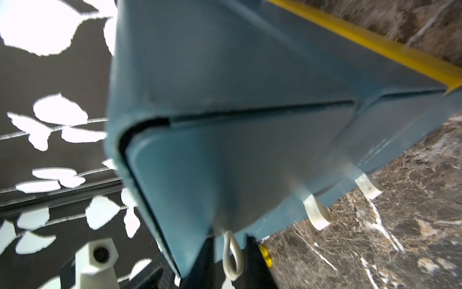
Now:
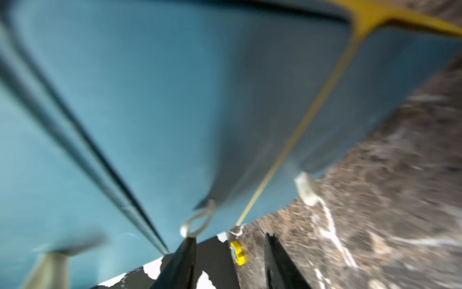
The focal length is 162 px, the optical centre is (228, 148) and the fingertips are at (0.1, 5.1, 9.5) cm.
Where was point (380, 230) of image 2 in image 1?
[426, 217]
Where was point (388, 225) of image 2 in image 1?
[433, 211]
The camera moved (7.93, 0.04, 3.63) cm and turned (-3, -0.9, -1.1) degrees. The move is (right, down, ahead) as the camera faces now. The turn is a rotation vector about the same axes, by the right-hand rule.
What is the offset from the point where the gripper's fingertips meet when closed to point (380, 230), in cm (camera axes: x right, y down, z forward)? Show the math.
In image 1: (426, 217)
Lens distortion: small
With the camera's turn undone = (426, 217) rotated by (3, 0.9, 1.1) degrees = (427, 212)
Parallax in x = 427 - 380 = 47 px
Pixels from centre = 427 - 228 = 199 px
Depth = (focal length · move right - pixels from centre · move ahead) / parallax = (162 · 7.93 - 199 · 3.63) / 47 = (1284.66 - 722.37) / 47 = 562.29 / 47 = 12.0 cm
Right of the camera ≈ 11.3 cm
Down from the camera ≈ 5.6 cm
Offset = (right, down, depth) - fingertips = (11.3, 5.6, 12.0) - (0.1, 5.1, 9.5) = (11.2, 0.5, 2.5) cm
Between the fingers? no
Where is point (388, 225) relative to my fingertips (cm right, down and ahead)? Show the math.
In image 1: (433, 211)
Lens distortion: small
With the camera's turn undone = (433, 211) rotated by (3, 0.9, 1.1) degrees = (434, 206)
Parallax in x = 434 - 388 = 46 px
Pixels from centre = 434 - 228 = 206 px
Depth = (focal length · move right - pixels from centre · move ahead) / parallax = (162 · 7.93 - 206 · 3.63) / 46 = (1284.66 - 747.78) / 46 = 536.88 / 46 = 11.7 cm
Right of the camera ≈ 11.6 cm
Down from the camera ≈ 5.1 cm
Offset = (right, down, depth) - fingertips = (11.6, 5.1, 11.7) - (0.1, 5.1, 9.5) = (11.5, 0.0, 2.2) cm
Between the fingers? no
